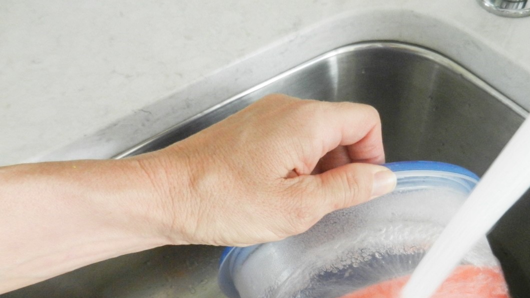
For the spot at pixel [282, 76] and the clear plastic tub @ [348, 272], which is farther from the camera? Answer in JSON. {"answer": "spot at pixel [282, 76]"}
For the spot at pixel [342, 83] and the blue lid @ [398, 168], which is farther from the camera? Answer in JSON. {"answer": "spot at pixel [342, 83]"}
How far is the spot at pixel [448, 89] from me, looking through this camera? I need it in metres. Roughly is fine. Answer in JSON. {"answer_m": 0.40}
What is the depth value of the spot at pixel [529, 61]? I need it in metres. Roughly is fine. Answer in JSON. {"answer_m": 0.35}
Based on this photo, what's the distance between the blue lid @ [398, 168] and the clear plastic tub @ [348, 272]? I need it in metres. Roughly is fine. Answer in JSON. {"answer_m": 0.06}
